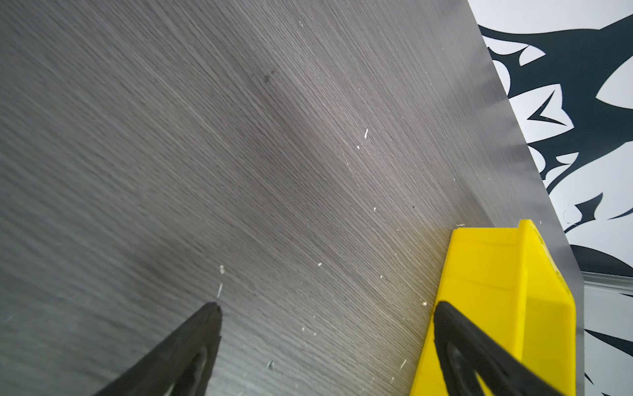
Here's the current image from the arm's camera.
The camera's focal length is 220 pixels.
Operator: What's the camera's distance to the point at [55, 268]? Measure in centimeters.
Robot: About 9.4cm.
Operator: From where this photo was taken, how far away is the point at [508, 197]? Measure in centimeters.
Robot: Around 39.8cm.
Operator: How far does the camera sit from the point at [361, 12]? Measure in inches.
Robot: Looks like 8.9in.
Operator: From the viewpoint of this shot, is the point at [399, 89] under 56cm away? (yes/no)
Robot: Yes.
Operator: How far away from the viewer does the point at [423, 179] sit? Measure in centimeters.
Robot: That's 25.2cm.
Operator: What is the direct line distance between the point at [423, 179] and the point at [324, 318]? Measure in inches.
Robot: ~7.0in
